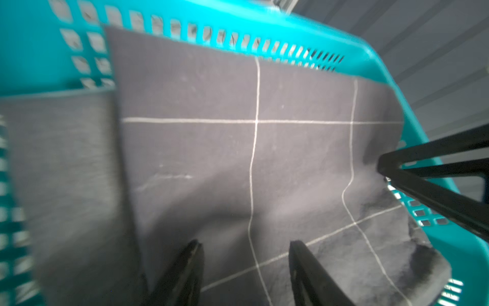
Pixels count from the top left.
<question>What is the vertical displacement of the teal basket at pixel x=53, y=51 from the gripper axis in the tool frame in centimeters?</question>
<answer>9.2 centimetres up relative to the gripper axis.</answer>
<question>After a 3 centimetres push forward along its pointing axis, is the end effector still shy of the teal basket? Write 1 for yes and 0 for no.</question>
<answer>1</answer>
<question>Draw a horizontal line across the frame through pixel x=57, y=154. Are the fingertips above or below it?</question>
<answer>The fingertips appear below pixel x=57, y=154 in the frame.</answer>
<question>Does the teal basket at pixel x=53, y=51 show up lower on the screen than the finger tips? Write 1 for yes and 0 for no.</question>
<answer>0.</answer>
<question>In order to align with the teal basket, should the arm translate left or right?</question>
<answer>The answer is left.</answer>
